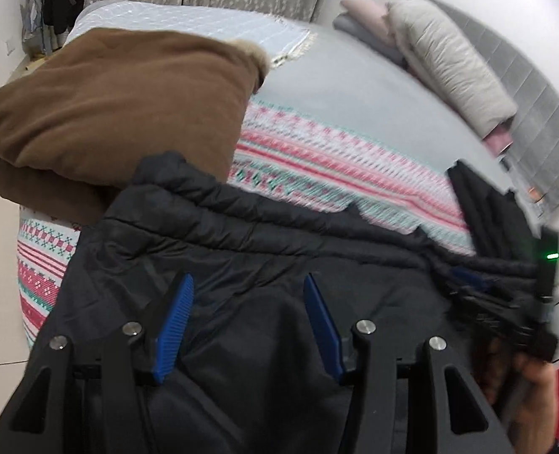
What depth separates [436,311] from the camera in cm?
21.1

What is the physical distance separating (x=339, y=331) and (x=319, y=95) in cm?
54.7

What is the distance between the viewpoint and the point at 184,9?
75.5 cm

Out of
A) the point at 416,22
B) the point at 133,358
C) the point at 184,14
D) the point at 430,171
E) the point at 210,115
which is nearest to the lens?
the point at 133,358

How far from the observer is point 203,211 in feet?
0.506

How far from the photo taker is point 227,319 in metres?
0.134

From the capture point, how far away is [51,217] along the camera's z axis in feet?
0.549

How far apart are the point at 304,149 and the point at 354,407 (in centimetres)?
35.9

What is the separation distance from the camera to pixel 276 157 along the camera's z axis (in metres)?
0.340

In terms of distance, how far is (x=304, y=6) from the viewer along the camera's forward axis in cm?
190.7

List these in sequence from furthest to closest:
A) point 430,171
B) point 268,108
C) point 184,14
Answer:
point 184,14 > point 430,171 > point 268,108

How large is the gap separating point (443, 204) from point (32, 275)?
24.38 inches

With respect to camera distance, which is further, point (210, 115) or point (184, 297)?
point (210, 115)

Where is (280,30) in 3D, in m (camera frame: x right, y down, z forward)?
(0.033, -0.795, 0.827)

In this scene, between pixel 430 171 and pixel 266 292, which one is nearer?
pixel 266 292

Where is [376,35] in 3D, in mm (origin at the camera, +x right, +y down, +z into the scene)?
(657, -1171, 1201)

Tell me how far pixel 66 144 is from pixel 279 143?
0.280 metres

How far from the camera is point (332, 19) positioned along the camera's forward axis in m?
1.941

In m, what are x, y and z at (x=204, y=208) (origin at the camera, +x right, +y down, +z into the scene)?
(-0.047, -0.012, 0.157)

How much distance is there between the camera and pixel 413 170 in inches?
18.40

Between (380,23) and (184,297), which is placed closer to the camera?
(184,297)

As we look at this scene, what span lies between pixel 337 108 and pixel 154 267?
506 mm

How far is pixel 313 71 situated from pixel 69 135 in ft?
2.096
